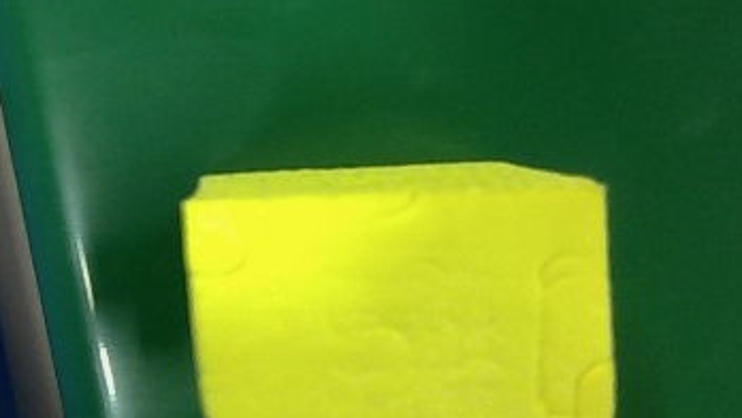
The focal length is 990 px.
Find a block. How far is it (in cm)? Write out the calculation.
Position in the image: (408, 393)
Opposite edges: (204, 406), (615, 384)
Size in pixels = sqrt((615 - 204)^2 + (406 - 384)^2) = 412 px
Actual size ≈ 6.1 cm
Depth = focal length * actual size / size in pixels = 990 * 6.1 / 412 = 14.7 cm
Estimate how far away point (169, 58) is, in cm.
19.4
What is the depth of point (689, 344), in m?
0.194
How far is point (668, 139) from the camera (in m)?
0.193
